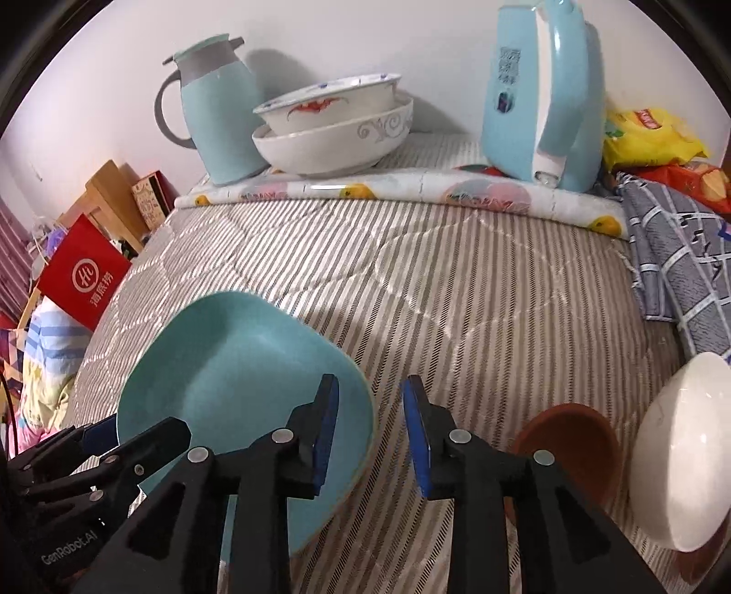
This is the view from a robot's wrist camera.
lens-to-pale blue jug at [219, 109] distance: 26.3 cm
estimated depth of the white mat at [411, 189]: 23.8 cm
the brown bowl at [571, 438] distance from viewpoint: 11.0 cm
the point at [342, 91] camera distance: 19.7 cm
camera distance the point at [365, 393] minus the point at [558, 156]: -4.8 cm
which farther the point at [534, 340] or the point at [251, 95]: the point at [251, 95]
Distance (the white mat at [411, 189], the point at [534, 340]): 16.6 cm
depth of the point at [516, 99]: 17.7 cm
